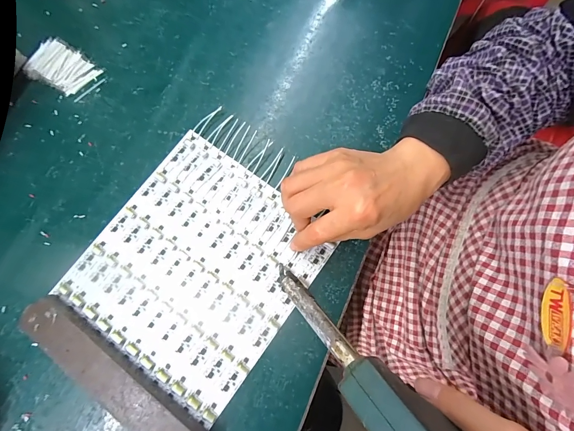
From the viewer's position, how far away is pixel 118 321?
281 mm

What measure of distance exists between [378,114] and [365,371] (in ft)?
0.838

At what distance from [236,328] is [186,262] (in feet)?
0.258

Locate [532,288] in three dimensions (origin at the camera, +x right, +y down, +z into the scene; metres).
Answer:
(0.171, 0.051, 0.210)

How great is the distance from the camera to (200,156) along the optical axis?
0.315m

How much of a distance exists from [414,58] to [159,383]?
1.382 feet

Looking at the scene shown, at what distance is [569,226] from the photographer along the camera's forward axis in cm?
18.5

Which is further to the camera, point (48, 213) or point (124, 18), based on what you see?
point (124, 18)

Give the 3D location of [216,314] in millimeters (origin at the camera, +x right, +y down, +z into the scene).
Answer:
(-66, 93, 282)

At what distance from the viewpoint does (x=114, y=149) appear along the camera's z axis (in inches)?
12.73

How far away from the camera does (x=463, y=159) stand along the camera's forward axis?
0.259 m

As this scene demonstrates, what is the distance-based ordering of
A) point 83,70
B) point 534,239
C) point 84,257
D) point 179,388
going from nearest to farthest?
point 534,239, point 179,388, point 84,257, point 83,70

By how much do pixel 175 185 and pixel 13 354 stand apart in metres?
0.211

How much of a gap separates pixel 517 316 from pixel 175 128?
356 millimetres

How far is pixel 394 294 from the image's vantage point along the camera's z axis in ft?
1.190

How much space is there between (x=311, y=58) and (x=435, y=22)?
150 mm

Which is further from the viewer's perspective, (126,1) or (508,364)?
(126,1)

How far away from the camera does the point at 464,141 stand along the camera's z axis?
255 mm

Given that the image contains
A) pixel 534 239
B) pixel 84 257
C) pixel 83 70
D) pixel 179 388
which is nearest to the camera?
pixel 534 239

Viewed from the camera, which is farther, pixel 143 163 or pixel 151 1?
pixel 151 1

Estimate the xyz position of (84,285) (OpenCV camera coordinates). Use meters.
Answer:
(-0.195, 0.068, 0.290)

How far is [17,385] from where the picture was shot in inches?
10.62

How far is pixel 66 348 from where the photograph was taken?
0.260 meters
